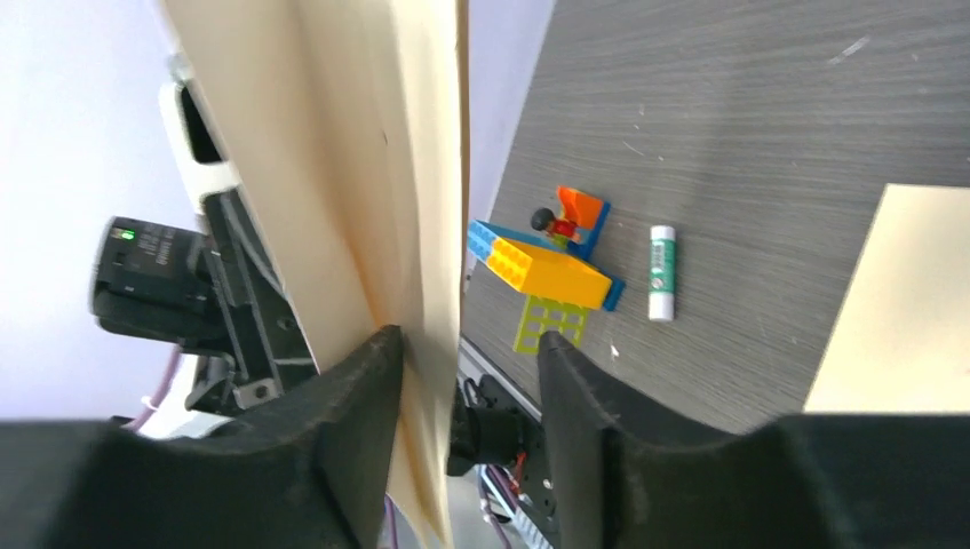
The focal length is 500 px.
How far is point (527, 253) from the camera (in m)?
0.438
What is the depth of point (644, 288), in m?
0.455
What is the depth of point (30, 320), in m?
0.603
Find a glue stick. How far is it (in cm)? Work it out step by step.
Pixel: (661, 233)
Opposite edges: (660, 321), (663, 226)
Span in pixels = sqrt((663 - 660)^2 + (321 - 226)^2) = 95 px
Physical span ≈ 8.2 cm
Depth = focal length * physical span / span in pixels = 500 * 8.2 / 95 = 43.2 cm
